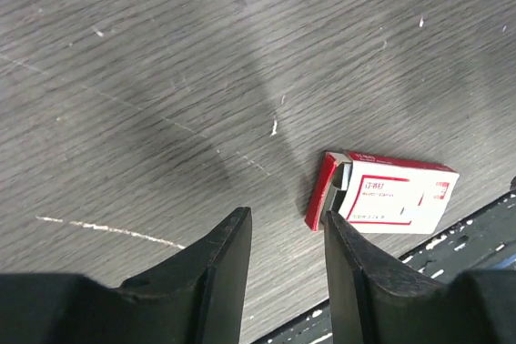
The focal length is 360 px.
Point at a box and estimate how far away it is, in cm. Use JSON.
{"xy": [383, 195], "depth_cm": 17.3}
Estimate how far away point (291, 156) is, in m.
0.162
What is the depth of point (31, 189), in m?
0.130
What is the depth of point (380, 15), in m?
0.147
